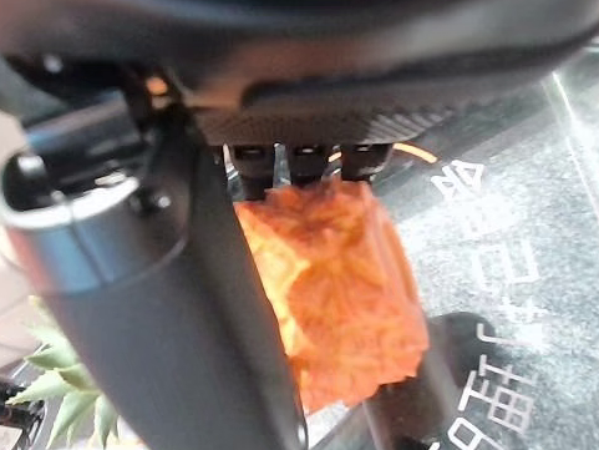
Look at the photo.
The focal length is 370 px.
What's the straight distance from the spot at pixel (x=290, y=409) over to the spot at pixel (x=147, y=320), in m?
approx 0.043 m
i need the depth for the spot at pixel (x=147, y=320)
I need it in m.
It's 0.055 m away.
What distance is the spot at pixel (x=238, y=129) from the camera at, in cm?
7.1 cm, roughly.
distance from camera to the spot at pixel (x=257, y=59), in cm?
Around 5.0 cm.
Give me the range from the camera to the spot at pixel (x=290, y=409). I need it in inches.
Roughly 3.2 in.
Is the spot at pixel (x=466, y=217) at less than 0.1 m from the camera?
No.
